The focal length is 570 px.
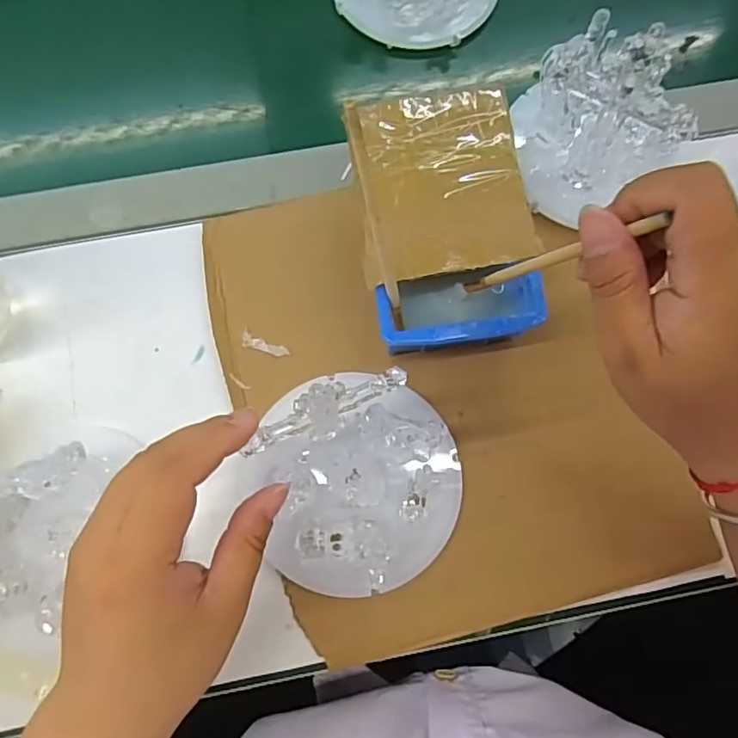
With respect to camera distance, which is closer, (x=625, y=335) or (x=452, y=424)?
(x=625, y=335)

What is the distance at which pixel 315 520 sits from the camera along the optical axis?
0.33 meters

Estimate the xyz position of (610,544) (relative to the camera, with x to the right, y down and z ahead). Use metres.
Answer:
(0.145, 0.105, 0.343)

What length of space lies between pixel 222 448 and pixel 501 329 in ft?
0.56

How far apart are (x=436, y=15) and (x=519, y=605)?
1.375 feet

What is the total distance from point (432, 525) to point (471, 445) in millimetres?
57

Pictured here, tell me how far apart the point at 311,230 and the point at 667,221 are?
0.806 feet

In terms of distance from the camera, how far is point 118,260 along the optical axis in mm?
388

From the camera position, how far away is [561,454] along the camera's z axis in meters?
0.35

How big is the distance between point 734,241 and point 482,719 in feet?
0.77

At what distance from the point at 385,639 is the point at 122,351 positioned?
244 millimetres

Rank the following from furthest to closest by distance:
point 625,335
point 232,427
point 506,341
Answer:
1. point 506,341
2. point 232,427
3. point 625,335

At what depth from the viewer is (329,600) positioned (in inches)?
13.27

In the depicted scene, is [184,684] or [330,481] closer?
[184,684]

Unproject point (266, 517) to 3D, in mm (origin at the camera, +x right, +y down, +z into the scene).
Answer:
(-44, 64, 247)

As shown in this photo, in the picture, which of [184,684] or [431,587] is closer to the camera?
[184,684]

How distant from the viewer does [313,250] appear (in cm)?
38.6

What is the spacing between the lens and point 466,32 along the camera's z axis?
0.44 meters

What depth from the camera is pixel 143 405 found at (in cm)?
36.4

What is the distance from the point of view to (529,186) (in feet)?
1.44

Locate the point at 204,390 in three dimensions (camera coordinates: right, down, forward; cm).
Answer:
(-10.5, 1.3, 36.5)

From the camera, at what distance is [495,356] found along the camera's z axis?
37.0cm

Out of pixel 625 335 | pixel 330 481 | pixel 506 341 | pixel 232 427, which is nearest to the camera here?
pixel 625 335
